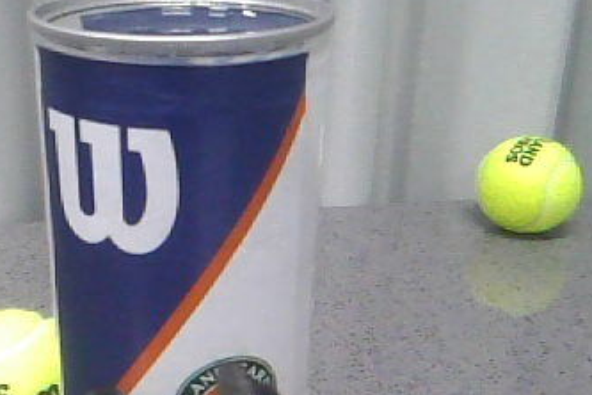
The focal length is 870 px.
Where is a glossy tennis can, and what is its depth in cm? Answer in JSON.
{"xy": [182, 89], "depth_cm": 18.2}
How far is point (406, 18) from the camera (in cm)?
63.7
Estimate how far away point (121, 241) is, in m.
0.200
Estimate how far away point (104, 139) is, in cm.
19.1
